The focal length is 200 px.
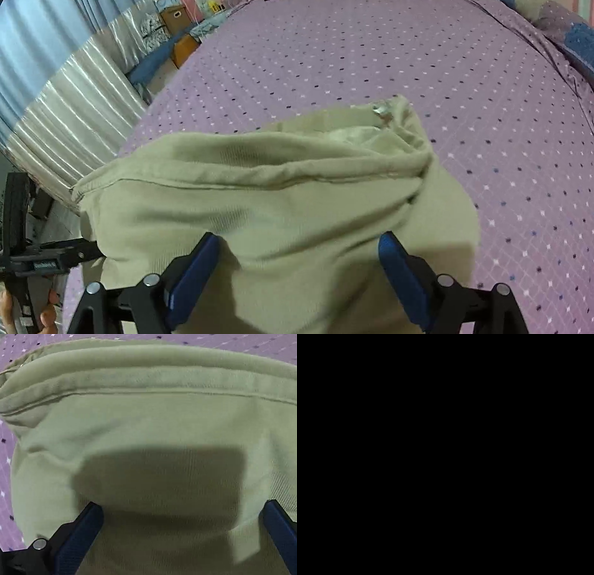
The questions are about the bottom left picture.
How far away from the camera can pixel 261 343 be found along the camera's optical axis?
36.1 centimetres

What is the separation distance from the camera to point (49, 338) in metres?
0.346

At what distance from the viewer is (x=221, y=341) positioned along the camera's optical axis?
351mm

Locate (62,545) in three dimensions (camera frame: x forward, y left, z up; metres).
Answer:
(0.073, 0.039, -0.039)

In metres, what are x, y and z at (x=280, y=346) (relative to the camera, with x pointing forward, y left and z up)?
(0.364, -0.327, 0.282)

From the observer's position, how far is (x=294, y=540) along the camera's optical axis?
64 mm

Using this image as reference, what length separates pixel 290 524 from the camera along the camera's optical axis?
0.073 metres

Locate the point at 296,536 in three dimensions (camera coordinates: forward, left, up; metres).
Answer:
(0.064, -0.064, -0.038)

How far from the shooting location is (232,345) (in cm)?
34.9

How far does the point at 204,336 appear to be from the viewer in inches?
13.92

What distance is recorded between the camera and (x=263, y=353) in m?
0.349

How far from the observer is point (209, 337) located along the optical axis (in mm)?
352
